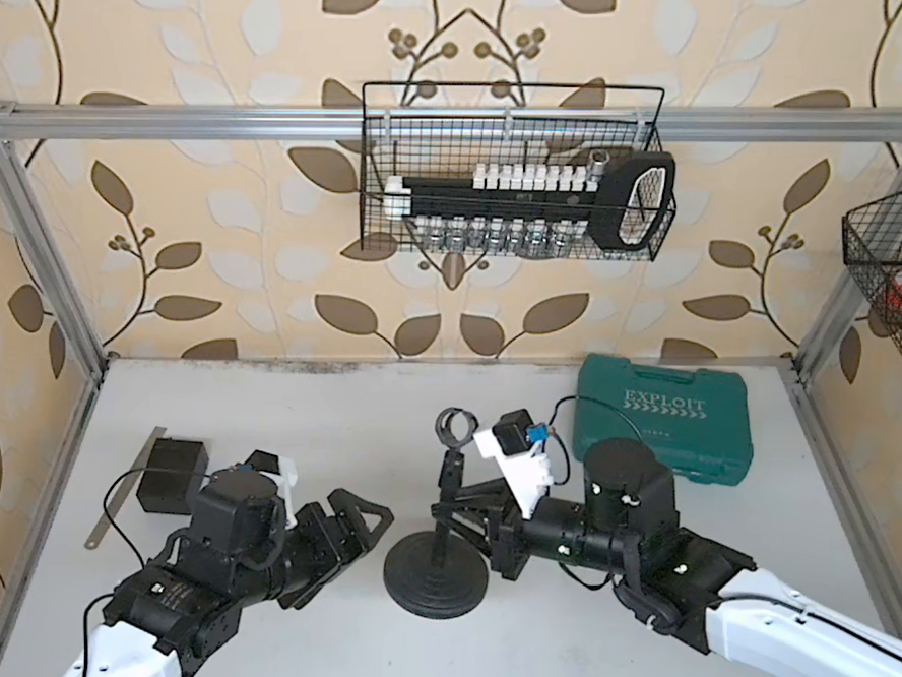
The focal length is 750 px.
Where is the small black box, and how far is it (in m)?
(172, 463), 1.061 m
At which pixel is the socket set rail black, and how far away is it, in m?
(497, 207), 0.860 m
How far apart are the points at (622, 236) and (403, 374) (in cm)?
44.4
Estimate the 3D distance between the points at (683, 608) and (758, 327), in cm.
78.6
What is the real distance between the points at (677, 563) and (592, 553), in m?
0.07
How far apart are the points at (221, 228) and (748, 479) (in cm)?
83.0
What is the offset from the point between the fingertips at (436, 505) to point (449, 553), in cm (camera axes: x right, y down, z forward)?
1.6, 5.4, 4.3
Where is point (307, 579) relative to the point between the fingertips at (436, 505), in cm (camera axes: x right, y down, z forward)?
-12.0, 6.2, -6.2
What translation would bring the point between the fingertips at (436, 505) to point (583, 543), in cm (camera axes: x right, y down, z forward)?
12.7, 2.6, -8.3
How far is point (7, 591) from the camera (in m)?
1.02
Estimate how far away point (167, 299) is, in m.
1.18
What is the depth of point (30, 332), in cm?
109.1
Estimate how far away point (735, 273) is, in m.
1.13
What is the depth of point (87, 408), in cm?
123.4
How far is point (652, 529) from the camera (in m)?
0.60
